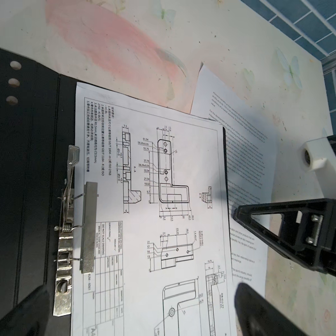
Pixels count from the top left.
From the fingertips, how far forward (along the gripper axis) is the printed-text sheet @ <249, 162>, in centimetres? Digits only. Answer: 23.9
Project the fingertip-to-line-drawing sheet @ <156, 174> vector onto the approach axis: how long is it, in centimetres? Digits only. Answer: 13.9
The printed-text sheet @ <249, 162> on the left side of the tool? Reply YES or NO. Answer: NO
